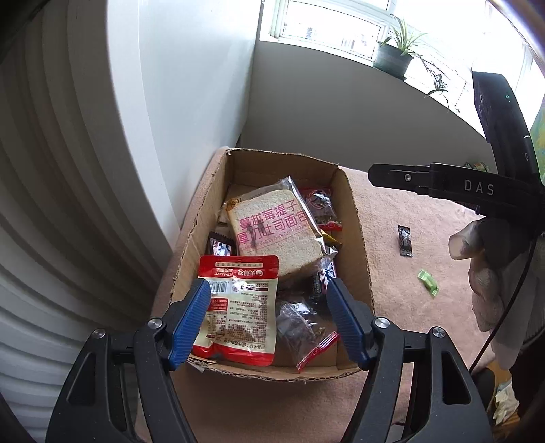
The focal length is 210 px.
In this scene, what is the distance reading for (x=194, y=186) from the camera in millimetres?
303

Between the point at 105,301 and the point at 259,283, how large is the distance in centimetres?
27.7

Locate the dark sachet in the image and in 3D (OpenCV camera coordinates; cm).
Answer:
(404,240), at (21.8, 2.3, 28.5)

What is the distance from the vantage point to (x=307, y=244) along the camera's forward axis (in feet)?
0.656

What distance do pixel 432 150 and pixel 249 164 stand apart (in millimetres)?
925

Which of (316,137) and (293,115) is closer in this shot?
(293,115)

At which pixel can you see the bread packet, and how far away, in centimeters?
(273,232), 21.1 centimeters

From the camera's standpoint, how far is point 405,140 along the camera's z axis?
2.312 ft

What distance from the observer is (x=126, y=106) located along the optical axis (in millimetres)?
100

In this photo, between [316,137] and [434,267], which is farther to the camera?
[316,137]

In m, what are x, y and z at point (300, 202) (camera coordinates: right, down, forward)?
(0.034, -0.025, 0.224)

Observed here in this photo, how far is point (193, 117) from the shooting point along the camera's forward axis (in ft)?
0.791

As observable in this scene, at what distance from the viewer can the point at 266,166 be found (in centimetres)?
29.1

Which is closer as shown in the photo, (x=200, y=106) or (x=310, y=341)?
(x=310, y=341)

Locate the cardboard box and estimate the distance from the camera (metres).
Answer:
(354, 218), 0.227 metres

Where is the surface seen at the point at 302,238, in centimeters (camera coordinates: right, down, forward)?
(3.3, 1.2, 20.4)

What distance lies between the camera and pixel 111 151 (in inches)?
4.58

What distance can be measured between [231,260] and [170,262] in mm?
92

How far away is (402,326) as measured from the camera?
207 millimetres

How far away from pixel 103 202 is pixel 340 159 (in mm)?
865
